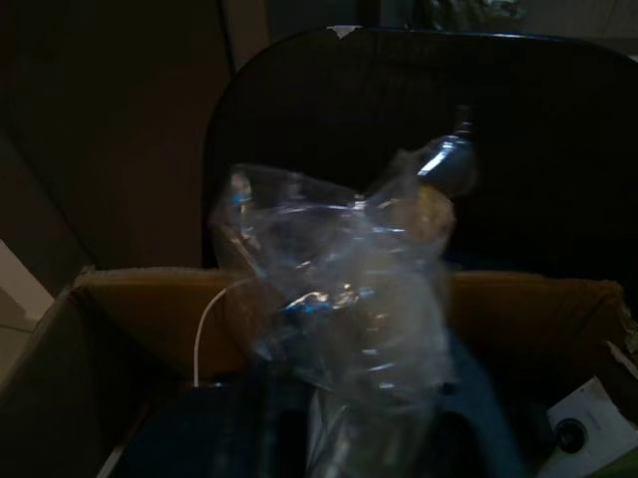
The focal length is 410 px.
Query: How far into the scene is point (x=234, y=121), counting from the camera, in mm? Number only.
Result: 358
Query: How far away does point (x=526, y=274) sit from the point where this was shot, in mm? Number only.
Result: 308
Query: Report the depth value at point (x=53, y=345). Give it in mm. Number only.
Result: 305
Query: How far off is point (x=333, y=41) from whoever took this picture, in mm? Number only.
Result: 319
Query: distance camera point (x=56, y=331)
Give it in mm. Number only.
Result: 309
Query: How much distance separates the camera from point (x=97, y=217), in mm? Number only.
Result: 864
